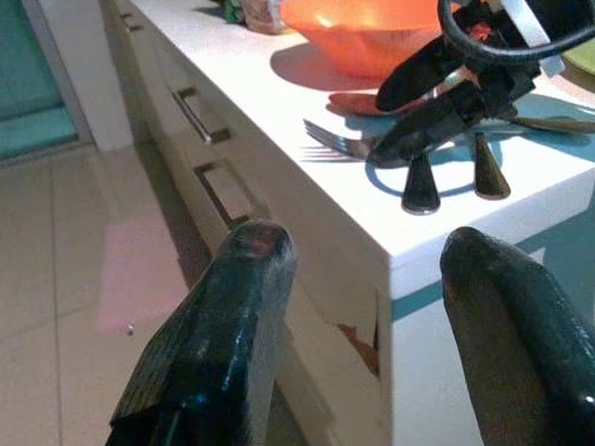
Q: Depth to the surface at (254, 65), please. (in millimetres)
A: 490 millimetres.
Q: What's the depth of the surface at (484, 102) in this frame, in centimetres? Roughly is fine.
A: 25 centimetres.
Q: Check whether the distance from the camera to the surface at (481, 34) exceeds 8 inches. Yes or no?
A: Yes.
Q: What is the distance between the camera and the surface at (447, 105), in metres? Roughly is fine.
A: 0.26 metres.
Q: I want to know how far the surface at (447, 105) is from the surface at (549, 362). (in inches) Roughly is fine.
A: 9 inches.
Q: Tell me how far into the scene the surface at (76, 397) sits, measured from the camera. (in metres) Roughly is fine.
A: 0.99 metres.
